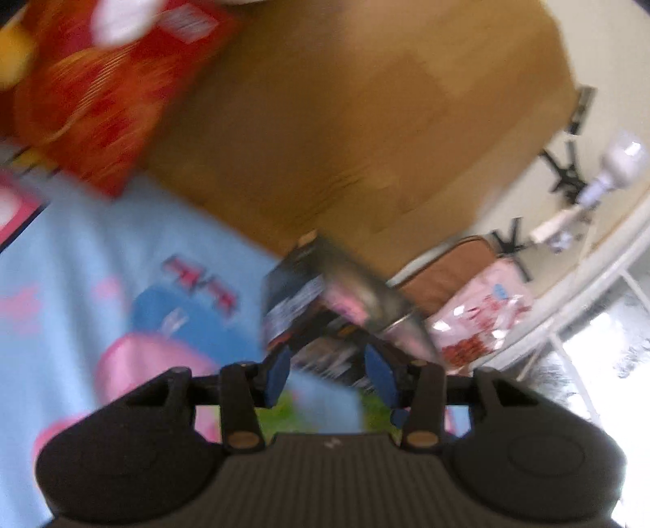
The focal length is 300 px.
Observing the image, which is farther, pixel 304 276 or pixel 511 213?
pixel 511 213

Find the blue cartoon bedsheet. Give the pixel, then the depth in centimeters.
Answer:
(81, 284), 15.4 centimeters

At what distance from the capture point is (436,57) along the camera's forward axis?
0.856 ft

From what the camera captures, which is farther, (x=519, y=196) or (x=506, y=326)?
(x=506, y=326)

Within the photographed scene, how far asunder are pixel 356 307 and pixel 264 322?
0.291ft

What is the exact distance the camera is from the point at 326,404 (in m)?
0.269

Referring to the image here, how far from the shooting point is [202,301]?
0.240 meters

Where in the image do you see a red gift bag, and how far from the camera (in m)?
(102, 102), 0.152 m

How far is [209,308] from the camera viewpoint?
0.790 feet

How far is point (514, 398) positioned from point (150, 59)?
10.94 inches

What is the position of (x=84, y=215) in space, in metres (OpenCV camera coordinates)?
(-0.203, -0.052, 0.182)

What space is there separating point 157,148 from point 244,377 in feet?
1.045

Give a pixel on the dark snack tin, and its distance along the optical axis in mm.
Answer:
(325,309), 228 mm

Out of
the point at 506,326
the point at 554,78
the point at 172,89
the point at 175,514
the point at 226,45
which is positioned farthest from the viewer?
the point at 506,326

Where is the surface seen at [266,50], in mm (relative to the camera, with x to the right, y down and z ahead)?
(-69, -238, 243)

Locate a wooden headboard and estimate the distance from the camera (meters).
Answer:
[366, 142], 0.333 meters

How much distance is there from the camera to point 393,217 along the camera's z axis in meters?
0.416

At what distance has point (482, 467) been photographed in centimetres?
4.7

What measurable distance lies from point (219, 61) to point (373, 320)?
0.308 m

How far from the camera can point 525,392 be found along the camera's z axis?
0.071m

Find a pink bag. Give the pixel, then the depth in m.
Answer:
[479,317], 0.461 m

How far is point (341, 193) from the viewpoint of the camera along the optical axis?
38.2 centimetres
